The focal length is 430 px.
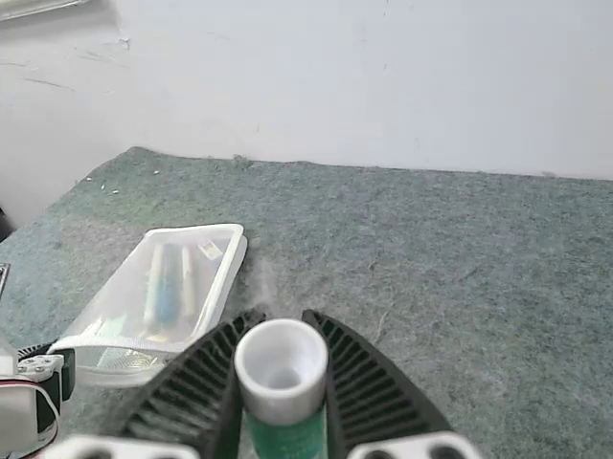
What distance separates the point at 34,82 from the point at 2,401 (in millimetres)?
662

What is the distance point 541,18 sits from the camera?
0.404m

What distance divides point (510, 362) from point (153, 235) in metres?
0.417

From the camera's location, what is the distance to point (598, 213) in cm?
43.2

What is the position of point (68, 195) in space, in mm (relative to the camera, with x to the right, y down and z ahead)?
(-401, -56, 703)

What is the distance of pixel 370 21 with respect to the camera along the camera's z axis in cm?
46.1

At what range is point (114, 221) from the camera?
61.0 cm

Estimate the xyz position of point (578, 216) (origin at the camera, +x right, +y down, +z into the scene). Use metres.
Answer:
(0.264, -0.014, 0.435)

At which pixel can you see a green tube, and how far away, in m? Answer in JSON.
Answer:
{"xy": [281, 369], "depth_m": 0.111}

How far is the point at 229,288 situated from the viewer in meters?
0.448

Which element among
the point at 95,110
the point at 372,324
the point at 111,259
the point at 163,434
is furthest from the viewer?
the point at 95,110

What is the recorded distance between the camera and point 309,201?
1.816 ft

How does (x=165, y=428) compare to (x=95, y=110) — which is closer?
(x=165, y=428)

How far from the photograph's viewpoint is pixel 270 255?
0.489 meters

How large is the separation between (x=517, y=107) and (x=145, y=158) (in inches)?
22.92

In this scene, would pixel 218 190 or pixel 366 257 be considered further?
pixel 218 190

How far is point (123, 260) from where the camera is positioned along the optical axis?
0.535m

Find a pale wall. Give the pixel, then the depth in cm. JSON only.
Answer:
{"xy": [382, 76], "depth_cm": 49.7}

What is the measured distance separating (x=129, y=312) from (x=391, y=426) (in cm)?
42.3
